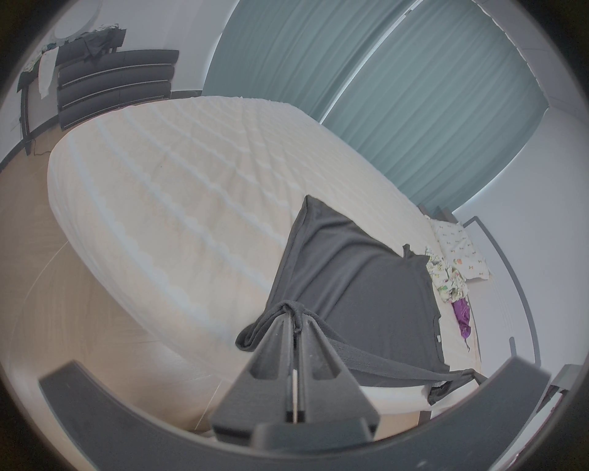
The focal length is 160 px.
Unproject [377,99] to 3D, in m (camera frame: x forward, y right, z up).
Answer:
(1.050, 0.749, 1.229)

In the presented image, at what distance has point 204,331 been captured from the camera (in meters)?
0.14

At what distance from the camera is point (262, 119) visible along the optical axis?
54.2 cm

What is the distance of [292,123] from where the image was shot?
711 millimetres

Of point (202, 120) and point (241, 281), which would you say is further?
point (202, 120)

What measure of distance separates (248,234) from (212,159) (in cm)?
18.1

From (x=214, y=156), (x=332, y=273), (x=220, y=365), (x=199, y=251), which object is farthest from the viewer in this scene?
(x=214, y=156)

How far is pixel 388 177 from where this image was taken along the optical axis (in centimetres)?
149.1

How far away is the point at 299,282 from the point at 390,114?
1.71 m

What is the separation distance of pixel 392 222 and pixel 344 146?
0.72 m

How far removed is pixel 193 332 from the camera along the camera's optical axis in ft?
0.43

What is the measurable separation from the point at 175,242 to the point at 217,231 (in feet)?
0.18

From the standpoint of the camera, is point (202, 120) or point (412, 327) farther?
point (202, 120)

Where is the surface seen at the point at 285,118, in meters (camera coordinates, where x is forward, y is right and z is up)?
(0.712, -0.045, 0.607)

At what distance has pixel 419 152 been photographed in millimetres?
1206

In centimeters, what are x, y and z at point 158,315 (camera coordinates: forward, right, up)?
(12.3, -14.1, -8.3)

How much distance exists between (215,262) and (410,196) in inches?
79.08

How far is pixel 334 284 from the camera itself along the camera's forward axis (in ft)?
0.83

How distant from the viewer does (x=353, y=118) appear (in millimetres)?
1243

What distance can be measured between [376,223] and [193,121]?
627 millimetres

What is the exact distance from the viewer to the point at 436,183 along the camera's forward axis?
1.32 metres

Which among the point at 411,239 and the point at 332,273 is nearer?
the point at 332,273

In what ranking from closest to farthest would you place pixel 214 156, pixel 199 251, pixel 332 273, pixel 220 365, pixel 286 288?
pixel 220 365 → pixel 199 251 → pixel 286 288 → pixel 332 273 → pixel 214 156
